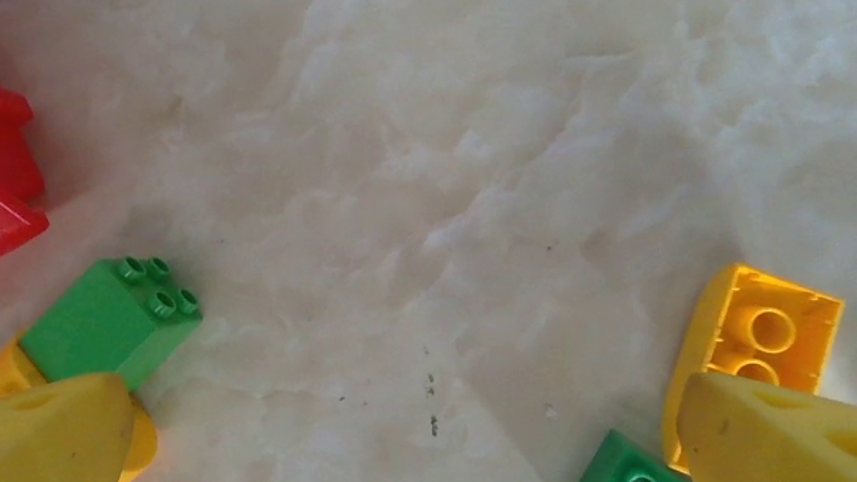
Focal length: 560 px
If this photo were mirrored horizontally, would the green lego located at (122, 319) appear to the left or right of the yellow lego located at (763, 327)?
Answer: Right.
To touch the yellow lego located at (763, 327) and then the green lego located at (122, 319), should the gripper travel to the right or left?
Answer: Left.
